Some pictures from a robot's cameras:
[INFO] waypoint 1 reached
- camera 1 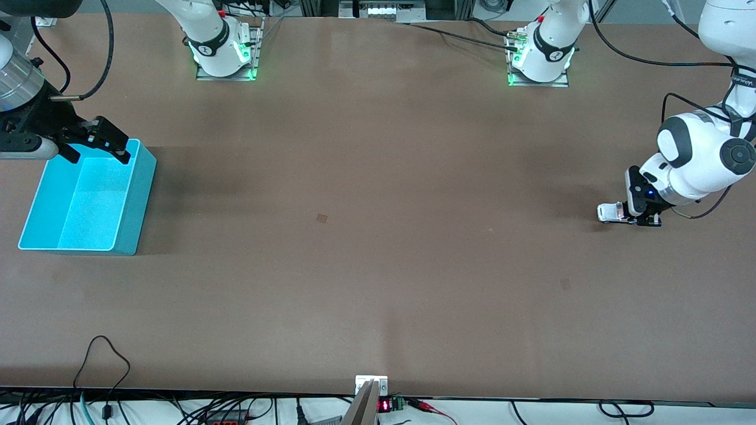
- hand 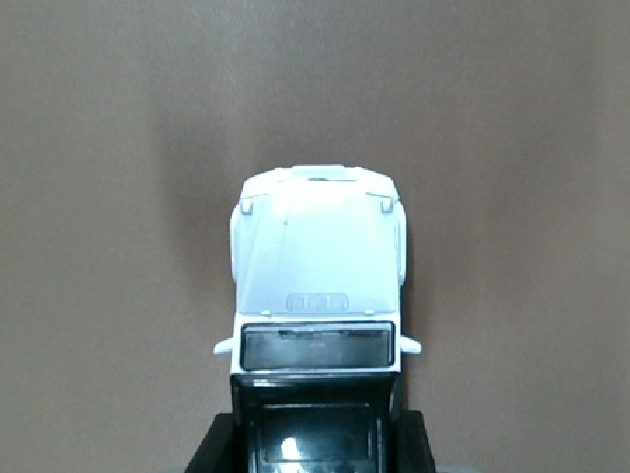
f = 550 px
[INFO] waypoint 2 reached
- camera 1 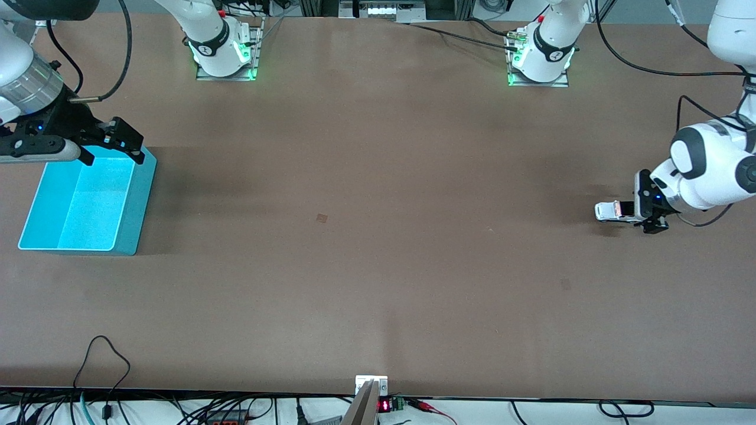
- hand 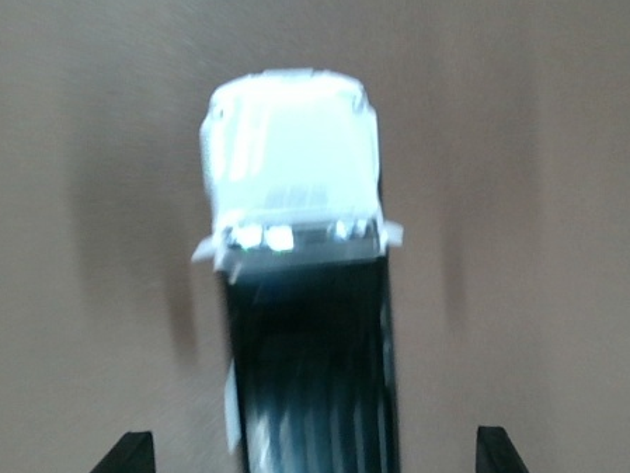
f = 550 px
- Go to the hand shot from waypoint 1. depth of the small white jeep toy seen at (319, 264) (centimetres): 15
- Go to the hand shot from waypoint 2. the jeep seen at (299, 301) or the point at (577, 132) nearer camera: jeep seen at (299, 301)
